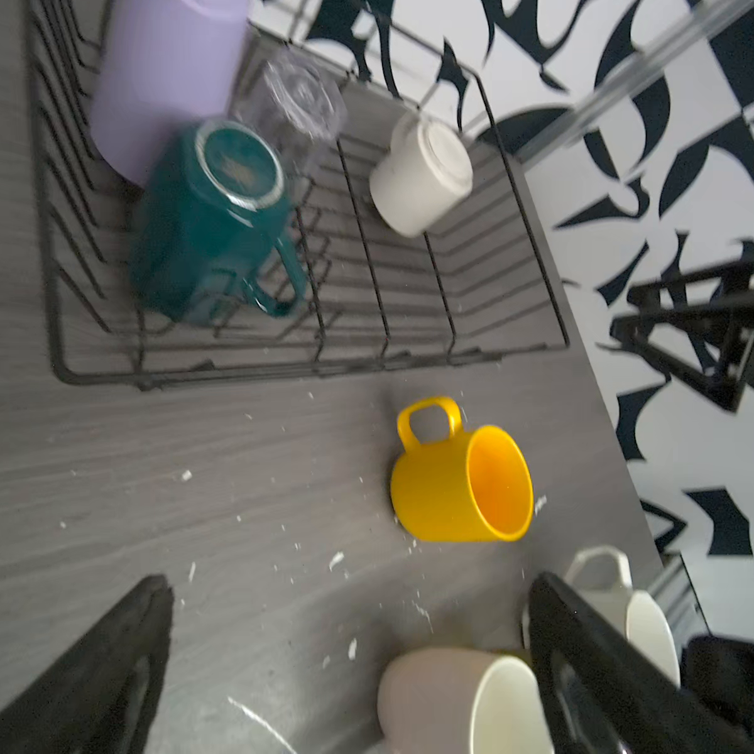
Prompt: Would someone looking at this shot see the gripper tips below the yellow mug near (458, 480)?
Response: Yes.

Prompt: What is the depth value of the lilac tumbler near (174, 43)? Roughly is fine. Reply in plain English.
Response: It's roughly 230mm from the lens.

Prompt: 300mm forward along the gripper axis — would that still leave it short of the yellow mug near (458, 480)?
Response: No

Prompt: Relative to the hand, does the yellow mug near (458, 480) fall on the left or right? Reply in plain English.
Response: From what I can see, right.

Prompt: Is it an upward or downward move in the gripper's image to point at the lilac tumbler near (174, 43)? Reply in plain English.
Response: Up, in the camera frame.

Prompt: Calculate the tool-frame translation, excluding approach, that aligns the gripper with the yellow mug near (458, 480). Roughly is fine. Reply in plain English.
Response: Shift 88mm right and 130mm down.

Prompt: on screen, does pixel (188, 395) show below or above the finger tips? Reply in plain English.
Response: In the photo, pixel (188, 395) is above the finger tips.

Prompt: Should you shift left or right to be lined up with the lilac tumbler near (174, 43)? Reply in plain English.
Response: From what I can see, left.

